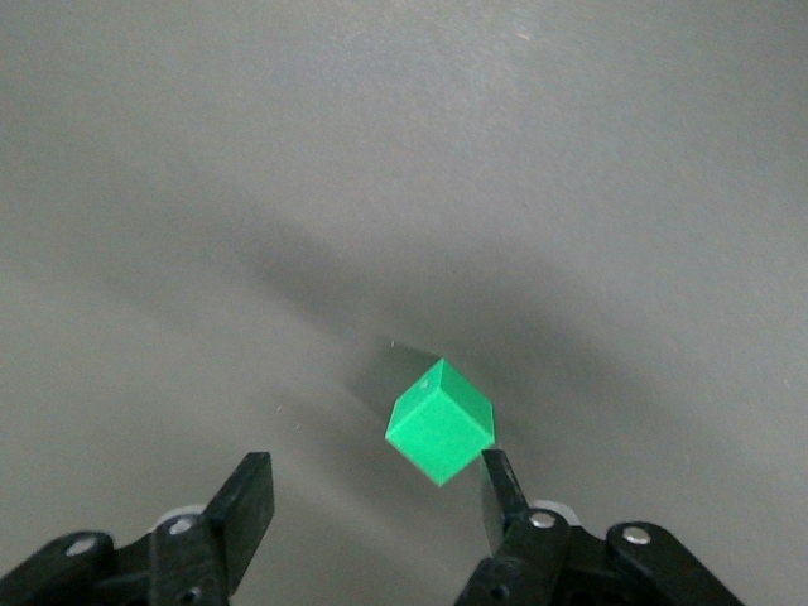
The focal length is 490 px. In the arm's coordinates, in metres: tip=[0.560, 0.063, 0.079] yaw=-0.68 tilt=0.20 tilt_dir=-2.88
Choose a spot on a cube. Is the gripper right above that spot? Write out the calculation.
Cube: at (438, 421)
Going straight down, the gripper lands at: (399, 416)
Error right in the image ~ 0.017 m
Error up in the image ~ 0.000 m
Image right, in the arm's axes = (cos(yaw), sin(yaw)) = (cos(-0.68), sin(-0.68)) = (0.778, -0.629)
Image up, in the arm's axes = (-sin(yaw), cos(yaw)) = (0.629, 0.778)
Move = error right * image right + error up * image up = 0.017 * (0.778, -0.629) + 0.000 * (0.629, 0.778) = (0.013, -0.011) m
New position = tip + move = (0.560, 0.063) + (0.013, -0.011) = (0.573, 0.052) m
Distance to move = sqrt(0.013**2 + (-0.011)**2) = 0.017 m
Lined up (within 0.02 m)? 0.017 < 0.02, so yes
